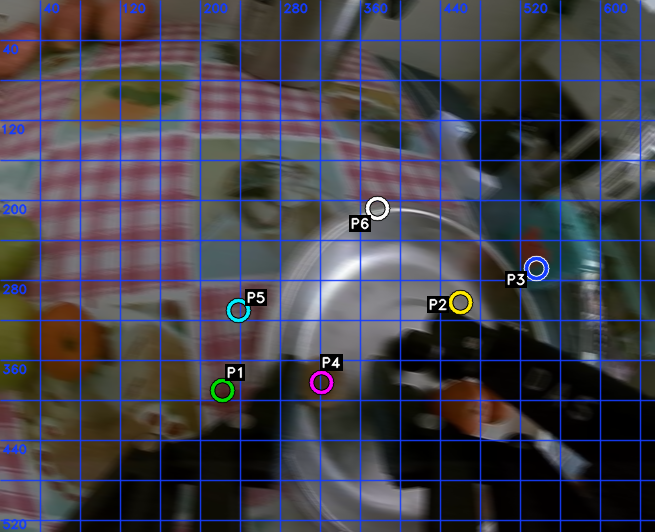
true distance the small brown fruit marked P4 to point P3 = 25.7 cm
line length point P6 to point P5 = 10.5 cm
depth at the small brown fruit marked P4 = 14.3 cm
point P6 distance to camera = 19.0 cm
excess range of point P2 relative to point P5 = 6.8 cm
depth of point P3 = 26.3 cm
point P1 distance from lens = 14.1 cm
